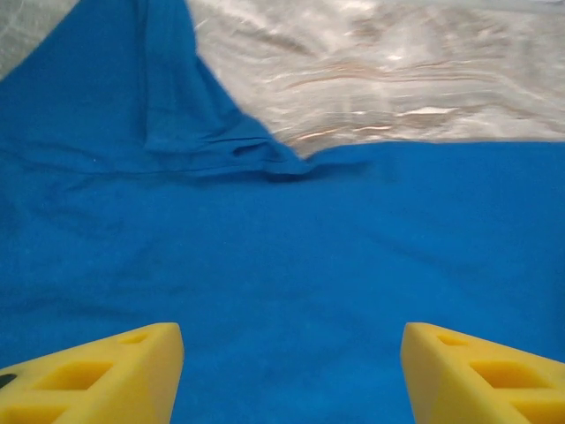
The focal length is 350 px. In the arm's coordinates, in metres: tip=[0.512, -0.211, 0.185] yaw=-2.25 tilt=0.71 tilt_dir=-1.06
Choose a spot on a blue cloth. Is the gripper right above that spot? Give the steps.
Blue cloth: pixel (154, 205)
Going straight down, the gripper lands at: (223, 307)
Error right in the picture ~ -0.049 m
Error up in the picture ~ 0.066 m
Picture right, in the arm's axes = (cos(yaw), sin(yaw)) = (cos(-2.25), sin(-2.25)) = (-0.628, -0.778)
Picture up, in the arm's axes = (-sin(yaw), cos(yaw)) = (0.778, -0.628)
Move = error right * picture right + error up * picture up = -0.049 * (-0.628, -0.778) + 0.066 * (0.778, -0.628) = (0.082, -0.003) m
New position = tip + move = (0.512, -0.211) + (0.082, -0.003) = (0.594, -0.214) m
Distance to move = sqrt(0.082**2 + (-0.003)**2) = 0.082 m
Lined up (within 0.02 m)? 0.082 >= 0.02, so no
